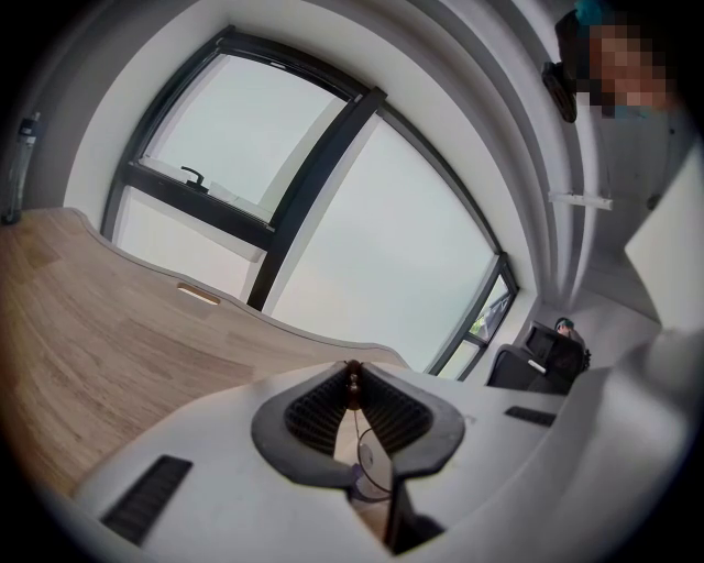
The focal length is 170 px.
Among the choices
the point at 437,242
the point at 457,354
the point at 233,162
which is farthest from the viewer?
the point at 457,354

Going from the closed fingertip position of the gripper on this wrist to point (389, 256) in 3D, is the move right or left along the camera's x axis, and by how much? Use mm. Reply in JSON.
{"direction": "right", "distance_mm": 216}

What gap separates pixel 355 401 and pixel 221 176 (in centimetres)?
90.6

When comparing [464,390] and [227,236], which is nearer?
[464,390]

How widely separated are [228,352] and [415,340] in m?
1.31

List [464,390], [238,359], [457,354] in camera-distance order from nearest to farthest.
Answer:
[464,390] → [238,359] → [457,354]

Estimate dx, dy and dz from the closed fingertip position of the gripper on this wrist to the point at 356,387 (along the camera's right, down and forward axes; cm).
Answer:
(-0.4, 1.4, -1.5)

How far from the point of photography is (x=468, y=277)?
4.124 feet

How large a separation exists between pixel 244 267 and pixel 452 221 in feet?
4.25

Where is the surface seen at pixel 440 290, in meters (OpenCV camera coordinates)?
(0.681, 0.077, 1.180)

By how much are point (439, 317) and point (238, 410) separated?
147.9cm

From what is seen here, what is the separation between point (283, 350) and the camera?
0.33m

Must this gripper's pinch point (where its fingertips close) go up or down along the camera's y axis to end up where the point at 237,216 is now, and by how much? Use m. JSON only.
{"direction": "up", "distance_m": 0.319}

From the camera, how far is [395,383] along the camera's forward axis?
0.07 m

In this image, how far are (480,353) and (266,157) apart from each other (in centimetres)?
276.8

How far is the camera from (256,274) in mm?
647

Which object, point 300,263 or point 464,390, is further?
point 300,263

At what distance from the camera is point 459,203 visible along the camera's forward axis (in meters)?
1.00

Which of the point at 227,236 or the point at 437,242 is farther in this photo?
the point at 437,242

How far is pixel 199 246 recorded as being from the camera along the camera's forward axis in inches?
22.99

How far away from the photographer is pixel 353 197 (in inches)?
30.54

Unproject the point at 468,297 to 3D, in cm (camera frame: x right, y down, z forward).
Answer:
(107.2, 15.3, 134.3)

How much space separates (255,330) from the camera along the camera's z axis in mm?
337

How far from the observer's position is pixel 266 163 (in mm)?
596

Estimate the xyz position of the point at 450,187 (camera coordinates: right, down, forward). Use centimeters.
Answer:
(66.3, -62.7, 93.2)

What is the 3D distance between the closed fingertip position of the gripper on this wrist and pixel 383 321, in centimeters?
101.5

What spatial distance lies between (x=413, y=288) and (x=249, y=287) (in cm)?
95.7
